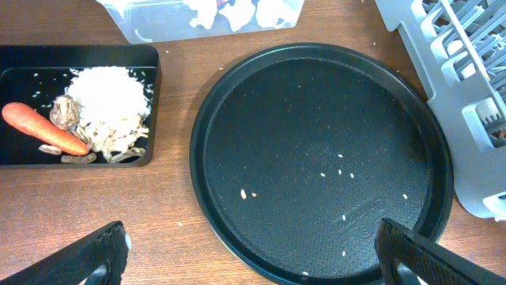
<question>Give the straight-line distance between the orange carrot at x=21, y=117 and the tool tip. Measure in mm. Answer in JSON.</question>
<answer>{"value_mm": 402}</answer>
